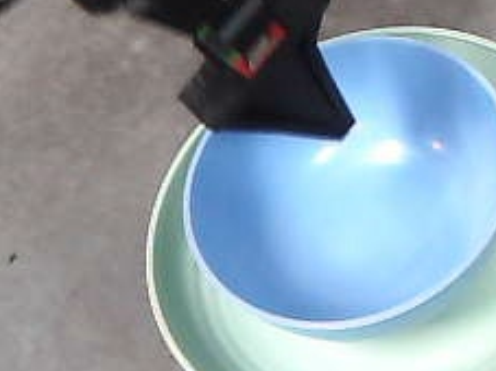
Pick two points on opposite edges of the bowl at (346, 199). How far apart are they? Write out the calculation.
Physical size ~ 13.4 cm
Opposite edges: (223, 290), (490, 86)
Size in pixels = sqrt((490 - 223)**2 + (290 - 86)**2) = 336 px
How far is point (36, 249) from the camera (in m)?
0.482
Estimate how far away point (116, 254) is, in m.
0.470
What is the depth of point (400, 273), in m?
0.425
